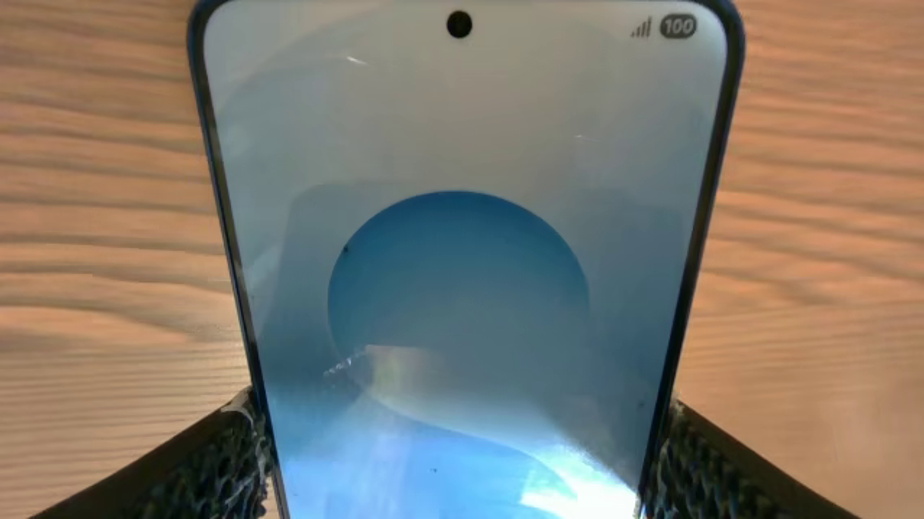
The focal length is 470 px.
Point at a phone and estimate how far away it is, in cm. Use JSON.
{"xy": [467, 144], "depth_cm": 7.1}
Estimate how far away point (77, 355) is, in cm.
15.3
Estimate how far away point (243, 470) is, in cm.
8.7
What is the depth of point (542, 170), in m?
0.072
